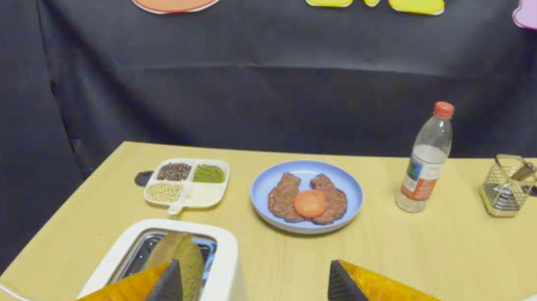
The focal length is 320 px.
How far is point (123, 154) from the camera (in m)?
0.743
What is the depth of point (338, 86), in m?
0.784
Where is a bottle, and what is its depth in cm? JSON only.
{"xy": [432, 145], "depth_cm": 46.4}
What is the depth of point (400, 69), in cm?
74.3
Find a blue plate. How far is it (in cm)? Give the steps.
Position in the image: (302, 169)
Edges: (250, 197), (363, 197)
Apparent span = 363 − 250 = 113 px
True span ≈ 21.2 cm
Depth = focal length × true span / apparent span = 320 × 21.2 / 113 = 60.0 cm
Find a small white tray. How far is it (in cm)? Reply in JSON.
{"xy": [201, 193], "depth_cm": 58.4}
